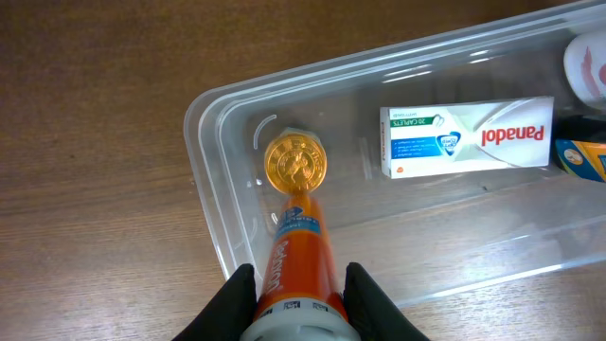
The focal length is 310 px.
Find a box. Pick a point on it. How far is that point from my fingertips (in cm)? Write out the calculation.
Where the fingertips would meet: pixel (301, 280), depth ≈ 9.5 cm
Box: pixel (489, 135), depth ≈ 22.5 cm
Forward = object depth - fingertip depth = 22.5 - 9.5 = 13.0 cm
Right of the fingertips ≈ 13.7 cm
Down from the fingertips ≈ -6.0 cm
Straight-line distance = sqrt(forward^2 + right^2 + down^2) = sqrt(13.0^2 + 13.7^2 + (-6.0)^2) = 19.8 cm
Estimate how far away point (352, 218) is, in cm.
26.3
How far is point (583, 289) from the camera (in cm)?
28.3
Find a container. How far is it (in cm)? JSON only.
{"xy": [451, 233], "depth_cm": 27.0}
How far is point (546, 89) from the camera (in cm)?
25.2
